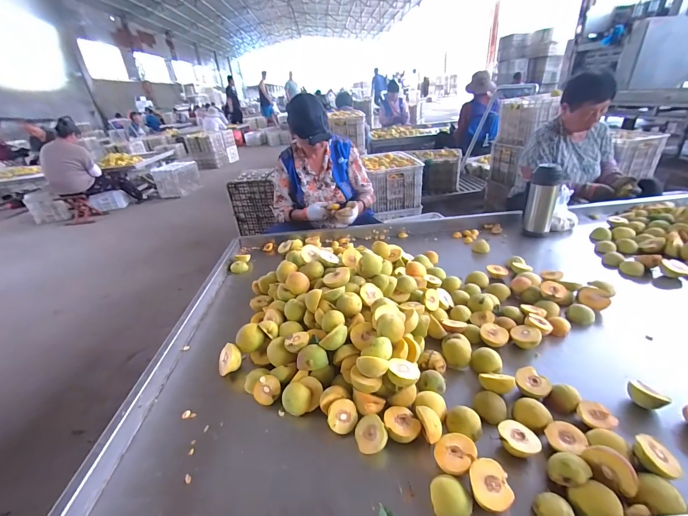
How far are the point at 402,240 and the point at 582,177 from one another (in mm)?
834

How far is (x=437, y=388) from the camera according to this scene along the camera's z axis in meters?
0.637

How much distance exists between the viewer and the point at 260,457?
0.555 m

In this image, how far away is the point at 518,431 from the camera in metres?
0.531

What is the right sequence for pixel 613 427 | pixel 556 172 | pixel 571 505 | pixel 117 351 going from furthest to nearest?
pixel 117 351, pixel 556 172, pixel 613 427, pixel 571 505

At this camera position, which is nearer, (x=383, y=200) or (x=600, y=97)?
(x=600, y=97)

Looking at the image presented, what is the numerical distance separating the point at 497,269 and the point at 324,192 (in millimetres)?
795

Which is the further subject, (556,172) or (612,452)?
(556,172)

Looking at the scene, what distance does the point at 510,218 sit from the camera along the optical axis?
3.982 ft

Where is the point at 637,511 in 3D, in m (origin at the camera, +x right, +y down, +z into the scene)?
(0.400, 0.345, 0.428)

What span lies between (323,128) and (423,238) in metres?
0.574

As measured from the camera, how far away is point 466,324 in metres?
0.755

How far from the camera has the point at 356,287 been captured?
796 mm

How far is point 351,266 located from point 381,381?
34.5cm

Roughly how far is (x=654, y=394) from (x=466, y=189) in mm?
1800

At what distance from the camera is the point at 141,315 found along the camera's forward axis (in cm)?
153.0

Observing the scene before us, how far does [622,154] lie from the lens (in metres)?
1.585

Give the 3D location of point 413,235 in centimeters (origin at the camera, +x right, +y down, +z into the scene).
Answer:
(27.9, -9.1, 125.9)

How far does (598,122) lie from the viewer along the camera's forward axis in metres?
1.306

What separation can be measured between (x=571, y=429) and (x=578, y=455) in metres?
0.052

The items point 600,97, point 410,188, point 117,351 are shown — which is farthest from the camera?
point 410,188

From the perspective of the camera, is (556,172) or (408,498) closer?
(408,498)

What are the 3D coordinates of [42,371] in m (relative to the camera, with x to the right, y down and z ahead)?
(-1.234, 0.465, 1.288)
